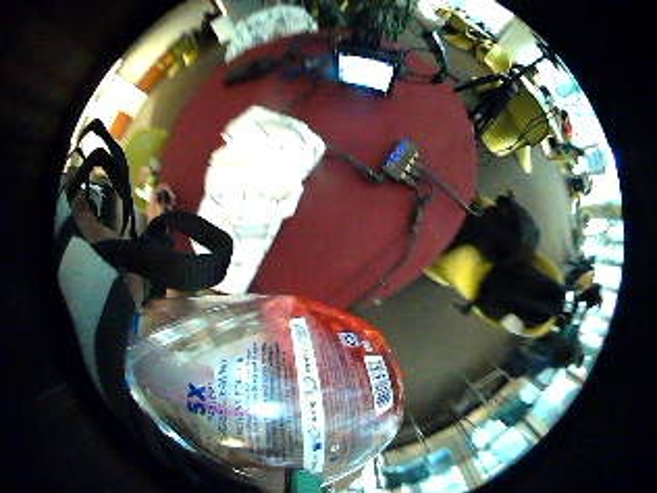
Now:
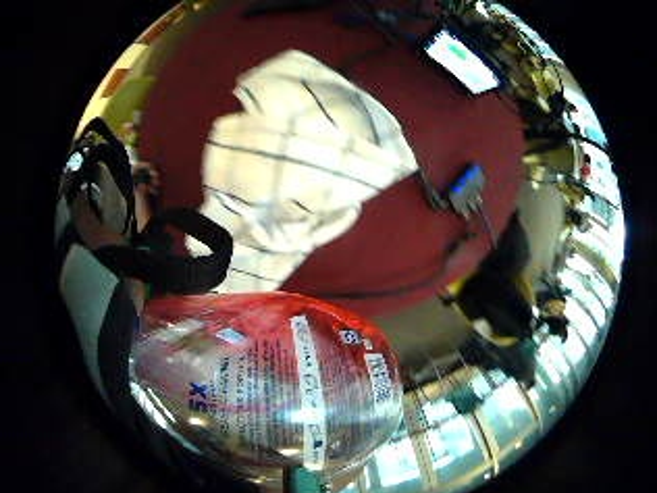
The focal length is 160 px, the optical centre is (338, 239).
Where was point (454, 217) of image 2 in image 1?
[399, 186]
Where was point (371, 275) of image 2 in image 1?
[335, 253]
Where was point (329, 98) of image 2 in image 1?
[273, 128]
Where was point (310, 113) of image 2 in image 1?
[263, 138]
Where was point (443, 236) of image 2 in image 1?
[398, 207]
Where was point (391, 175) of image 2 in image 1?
[313, 157]
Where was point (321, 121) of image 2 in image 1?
[268, 140]
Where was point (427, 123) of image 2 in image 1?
[352, 126]
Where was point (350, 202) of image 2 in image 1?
[293, 184]
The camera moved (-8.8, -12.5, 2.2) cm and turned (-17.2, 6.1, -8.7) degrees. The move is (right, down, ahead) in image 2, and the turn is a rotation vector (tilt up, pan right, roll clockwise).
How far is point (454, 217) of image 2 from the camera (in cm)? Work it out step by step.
Same point in image 1: (399, 186)
Lens distortion: too large to triangulate
Estimated depth: about 24.2 cm
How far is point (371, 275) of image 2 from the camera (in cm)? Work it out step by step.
Same point in image 1: (335, 253)
Lens distortion: small
Corrected for the turn = (335, 253) rotated by (17.2, -6.1, 8.7) degrees = (319, 202)
Disparity in y = 202 - 275 = -73 px
Pixels from centre = 202 - 239 = -37 px
Depth = (focal length * move down - pixels from centre * move ahead) / disparity = (160 * (-12.5) - (-37) * 2.2) / (-73) = (-2000 - (-81.4)) / (-73) = -1918.6 / (-73) = 26.3 cm
